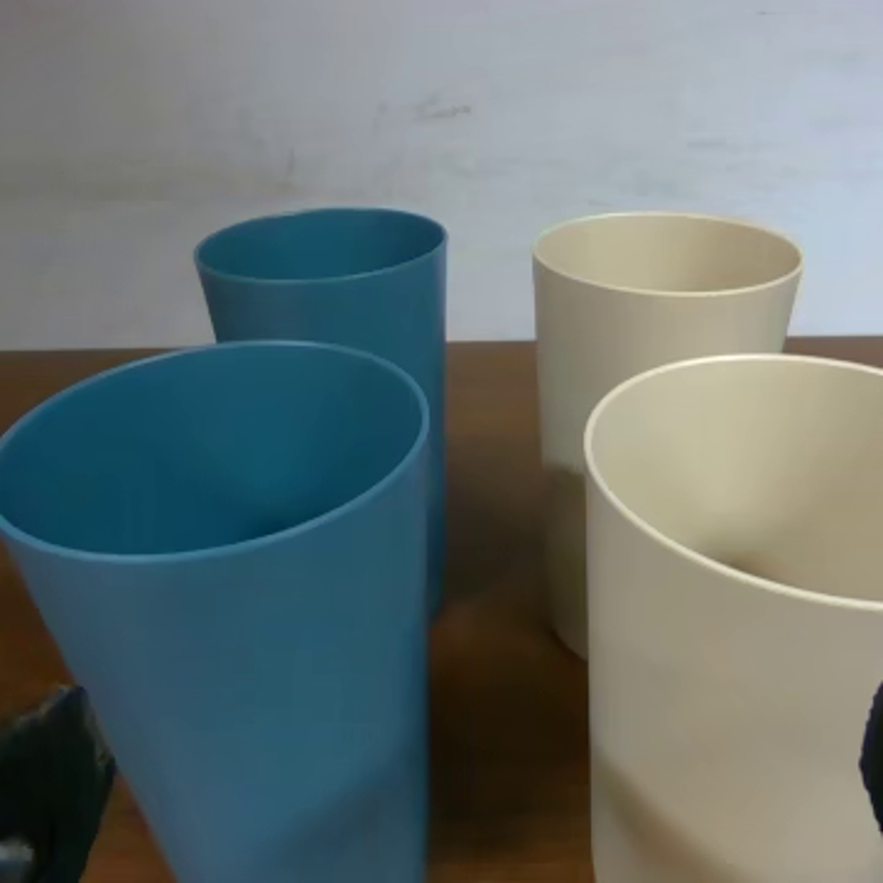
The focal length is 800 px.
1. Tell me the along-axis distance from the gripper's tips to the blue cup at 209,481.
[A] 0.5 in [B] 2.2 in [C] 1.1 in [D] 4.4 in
[D] 4.4 in
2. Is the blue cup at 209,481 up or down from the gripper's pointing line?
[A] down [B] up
[A] down
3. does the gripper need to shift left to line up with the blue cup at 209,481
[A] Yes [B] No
[A] Yes
